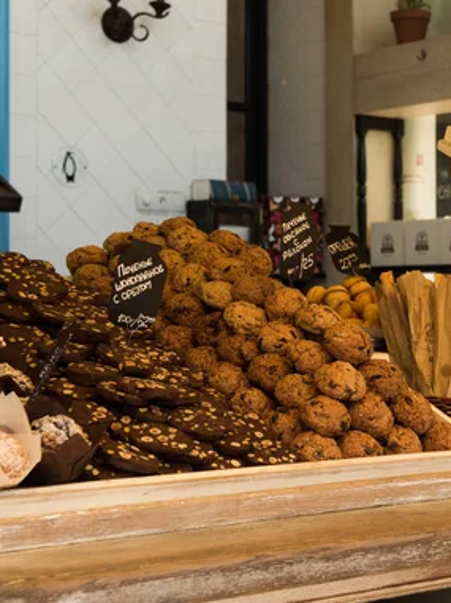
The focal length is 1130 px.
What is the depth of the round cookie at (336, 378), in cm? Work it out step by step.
Edge pixels: (313, 381), (366, 381)
True span ~ 7.8 cm
Span in the image = 366 - 313 = 53 px
Distance = focal length * true span / span in the image = 1130 * 7.8 / 53 = 166.3 cm
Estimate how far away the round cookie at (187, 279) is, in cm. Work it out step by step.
Edge pixels: (168, 277), (206, 277)
True span ~ 6.8 cm
Span in the image = 206 - 168 = 38 px
Distance = focal length * true span / span in the image = 1130 * 6.8 / 38 = 202.2 cm
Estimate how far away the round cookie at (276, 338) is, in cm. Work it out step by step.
Edge pixels: (257, 337), (300, 337)
True span ~ 6.9 cm
Span in the image = 300 - 257 = 43 px
Distance = focal length * true span / span in the image = 1130 * 6.9 / 43 = 181.3 cm
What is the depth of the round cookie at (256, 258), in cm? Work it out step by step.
Edge pixels: (245, 247), (271, 273)
True span ~ 7.2 cm
Span in the image = sqrt((271 - 245)**2 + (273 - 247)**2) = 37 px
Distance = focal length * true span / span in the image = 1130 * 7.2 / 37 = 219.9 cm
